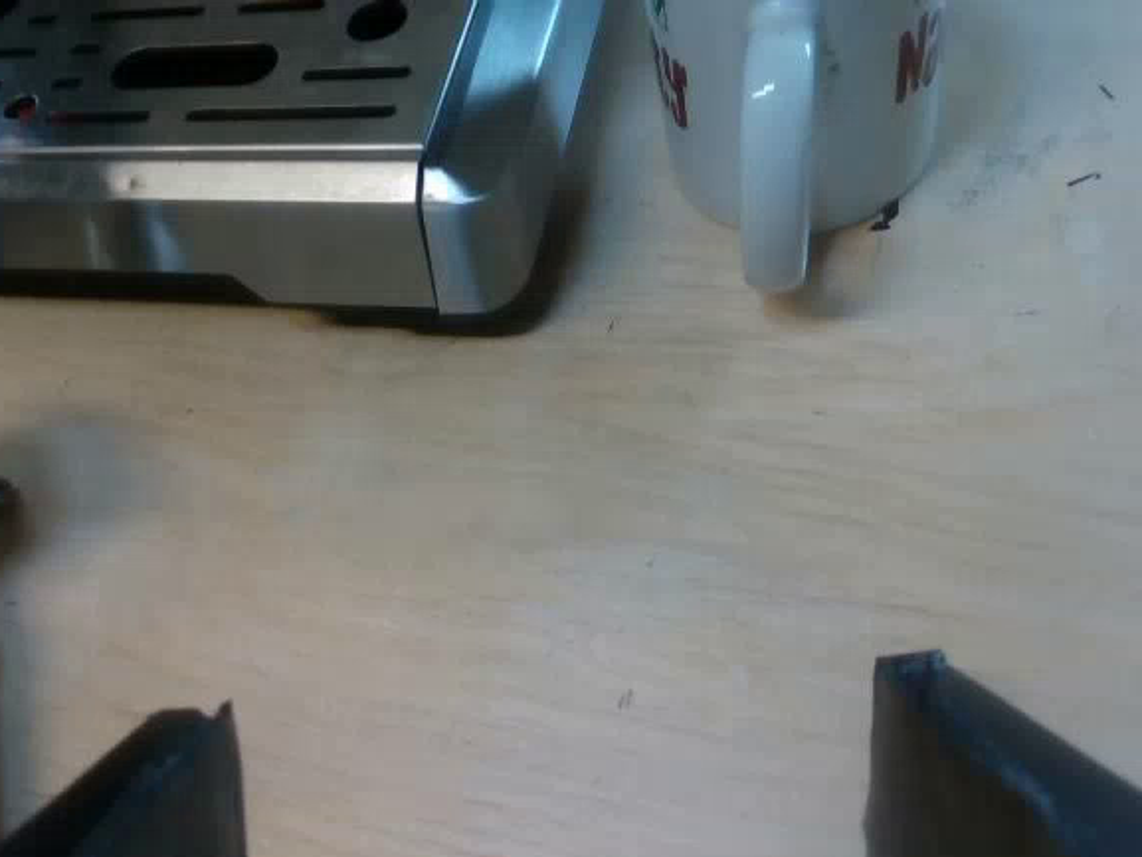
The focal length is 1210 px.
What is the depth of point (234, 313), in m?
0.39
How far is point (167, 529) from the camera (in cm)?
35.4
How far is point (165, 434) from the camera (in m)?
0.37
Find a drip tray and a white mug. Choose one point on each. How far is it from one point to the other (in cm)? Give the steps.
Drip tray: pixel (327, 153), depth ≈ 33.7 cm
White mug: pixel (802, 103), depth ≈ 28.2 cm
Difference in the image plane ≈ 11.9 cm
Depth difference = 33.7 - 28.2 = 5.5 cm
Total distance = √(difference in the image plane² + depth difference²) = √(11.9² + 5.5²) = 13.1 cm
